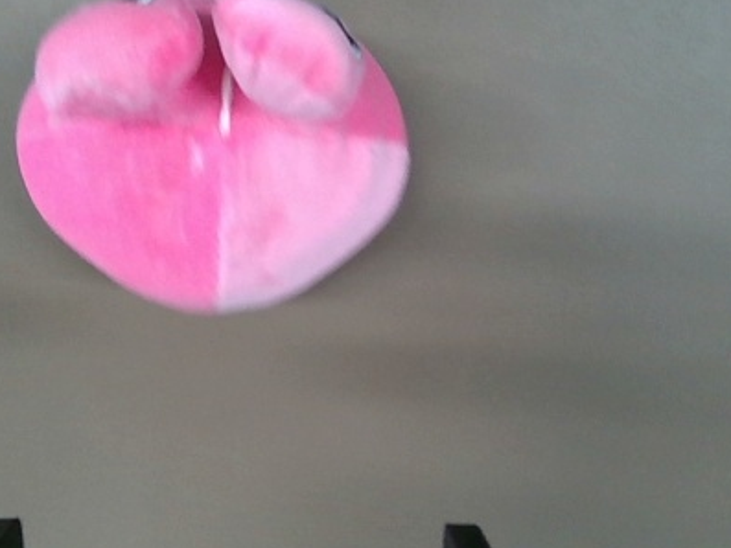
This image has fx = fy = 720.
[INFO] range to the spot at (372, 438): 474 mm
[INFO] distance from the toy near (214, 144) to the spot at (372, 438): 268 mm
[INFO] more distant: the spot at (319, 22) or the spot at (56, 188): the spot at (56, 188)
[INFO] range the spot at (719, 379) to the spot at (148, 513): 390 mm
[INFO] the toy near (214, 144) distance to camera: 268 mm
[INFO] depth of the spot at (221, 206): 280 mm
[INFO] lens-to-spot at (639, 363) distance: 479 mm
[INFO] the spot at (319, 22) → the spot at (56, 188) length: 151 mm
